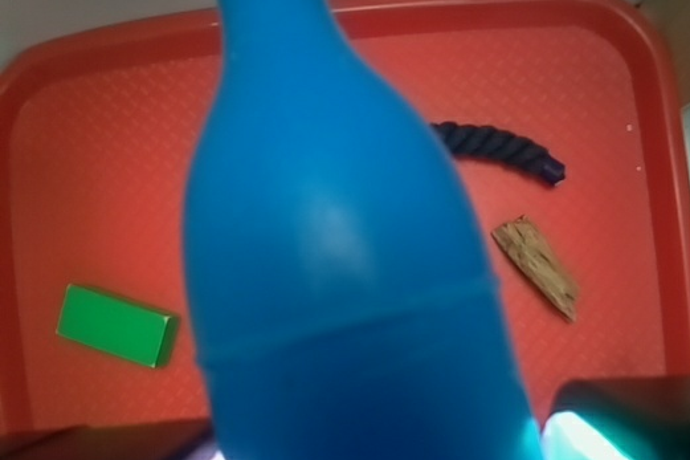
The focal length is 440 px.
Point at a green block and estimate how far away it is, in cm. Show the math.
Location: (113, 325)
Endpoints: (62, 309), (172, 343)
Span in the image = sqrt((172 - 62)**2 + (343 - 309)**2) = 115 px
Actual span ~ 6.5 cm
Distance = focal length * actual span / span in the image = 440 * 6.5 / 115 = 24.9 cm
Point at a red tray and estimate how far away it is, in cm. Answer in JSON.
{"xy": [554, 64], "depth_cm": 25.4}
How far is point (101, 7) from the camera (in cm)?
22.1
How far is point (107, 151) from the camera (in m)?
0.241
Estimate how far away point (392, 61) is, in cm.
24.9
